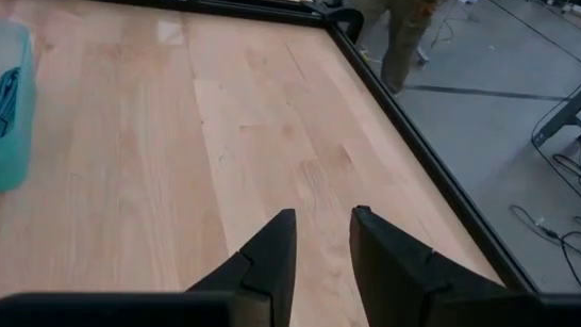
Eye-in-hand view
[request] Which sits closer to the camera, the point at (184,94) or the point at (560,88), in this frame?
[reply] Of the two, the point at (184,94) and the point at (560,88), the one nearest the camera is the point at (184,94).
[request] How far is the point at (533,179) from where the picture was taken?
[reply] The range from the camera to the point at (533,179) is 2215 millimetres.
[request] distance from camera to the point at (312,111)?
[reply] The point at (312,111) sits 520 millimetres from the camera.
